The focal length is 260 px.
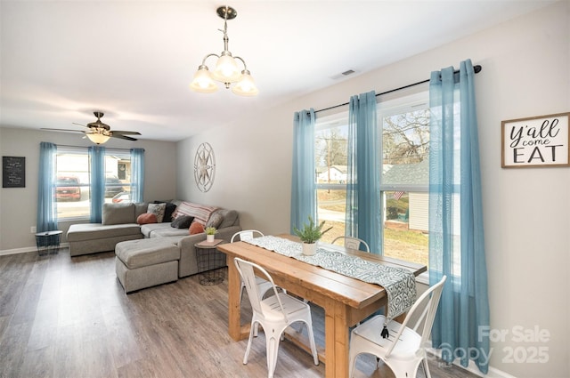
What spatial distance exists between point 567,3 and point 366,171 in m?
1.63

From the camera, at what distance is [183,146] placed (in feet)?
21.6

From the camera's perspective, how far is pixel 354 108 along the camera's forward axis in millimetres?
2600

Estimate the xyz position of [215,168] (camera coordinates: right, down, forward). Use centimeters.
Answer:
(-143, -42, 522)

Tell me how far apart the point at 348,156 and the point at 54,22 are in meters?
2.54

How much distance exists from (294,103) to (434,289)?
2724 mm

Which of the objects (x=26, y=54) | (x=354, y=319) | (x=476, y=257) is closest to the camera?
(x=354, y=319)

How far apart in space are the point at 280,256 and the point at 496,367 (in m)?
1.73

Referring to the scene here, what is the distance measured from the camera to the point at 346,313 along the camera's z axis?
1468 millimetres

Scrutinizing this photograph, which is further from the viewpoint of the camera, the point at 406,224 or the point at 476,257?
the point at 406,224

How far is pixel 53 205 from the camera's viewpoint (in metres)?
5.35

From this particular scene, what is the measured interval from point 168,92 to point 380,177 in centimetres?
268

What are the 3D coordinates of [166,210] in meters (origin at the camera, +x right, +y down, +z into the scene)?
(-2.72, 0.49, 5.84)

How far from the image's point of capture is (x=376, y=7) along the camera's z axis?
1.62 m

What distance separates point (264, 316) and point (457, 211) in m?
1.67

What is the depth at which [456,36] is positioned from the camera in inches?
76.6

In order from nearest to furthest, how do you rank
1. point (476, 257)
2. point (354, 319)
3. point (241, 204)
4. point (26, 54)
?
point (354, 319) → point (476, 257) → point (26, 54) → point (241, 204)

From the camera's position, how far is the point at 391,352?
1.45 meters

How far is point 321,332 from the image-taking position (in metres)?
2.49

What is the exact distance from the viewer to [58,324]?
101 inches

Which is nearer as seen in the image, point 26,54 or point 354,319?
point 354,319

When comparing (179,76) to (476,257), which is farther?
(179,76)

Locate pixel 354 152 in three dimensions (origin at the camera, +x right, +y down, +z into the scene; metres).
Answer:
(0.71, -0.37, 2.59)
